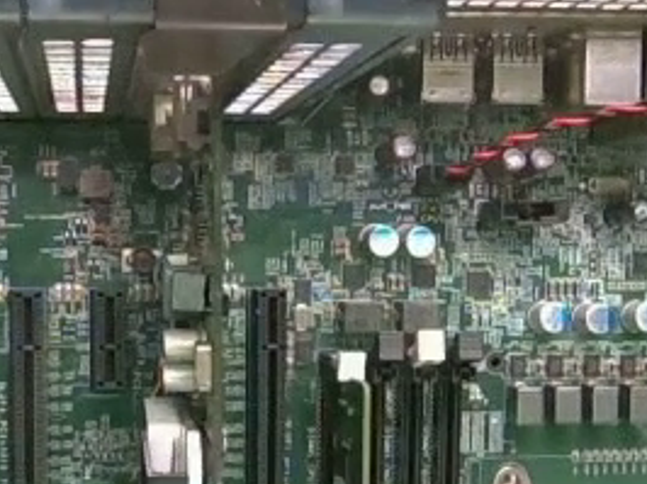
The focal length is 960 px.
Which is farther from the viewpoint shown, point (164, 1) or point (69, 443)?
point (69, 443)

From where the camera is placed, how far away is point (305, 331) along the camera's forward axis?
0.253 m

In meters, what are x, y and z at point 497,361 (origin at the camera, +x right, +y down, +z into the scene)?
(0.045, 0.032, 0.266)

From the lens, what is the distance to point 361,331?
253mm

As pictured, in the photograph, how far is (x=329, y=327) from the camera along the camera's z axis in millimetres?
255

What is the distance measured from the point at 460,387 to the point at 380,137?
68 mm

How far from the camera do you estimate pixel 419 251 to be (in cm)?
25.4

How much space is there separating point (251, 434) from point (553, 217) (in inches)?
3.87

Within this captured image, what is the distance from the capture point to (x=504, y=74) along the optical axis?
25.1 centimetres

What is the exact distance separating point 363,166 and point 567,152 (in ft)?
0.180

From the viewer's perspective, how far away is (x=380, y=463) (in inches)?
10.04

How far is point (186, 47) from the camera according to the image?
0.157 metres

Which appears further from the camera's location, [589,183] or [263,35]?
[589,183]

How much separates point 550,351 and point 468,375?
0.031 m

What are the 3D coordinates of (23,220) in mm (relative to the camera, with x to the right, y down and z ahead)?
(-76, -6, 236)

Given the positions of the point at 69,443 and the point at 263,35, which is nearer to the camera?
the point at 263,35

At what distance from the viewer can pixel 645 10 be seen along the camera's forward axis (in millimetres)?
234

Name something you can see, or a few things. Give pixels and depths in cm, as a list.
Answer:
- motherboard [589, 356]: 27.1 cm
